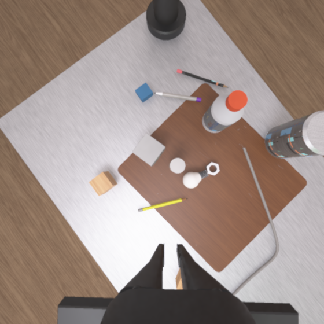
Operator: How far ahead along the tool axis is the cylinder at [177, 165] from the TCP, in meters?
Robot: 0.174 meters
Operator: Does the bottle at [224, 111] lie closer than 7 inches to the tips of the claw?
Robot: no
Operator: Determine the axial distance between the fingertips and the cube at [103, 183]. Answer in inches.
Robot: 7.9 inches
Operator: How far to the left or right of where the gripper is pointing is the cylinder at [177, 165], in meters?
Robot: right 0.019 meters
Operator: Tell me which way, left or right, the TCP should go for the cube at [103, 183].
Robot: left
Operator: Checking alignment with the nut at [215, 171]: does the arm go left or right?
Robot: right
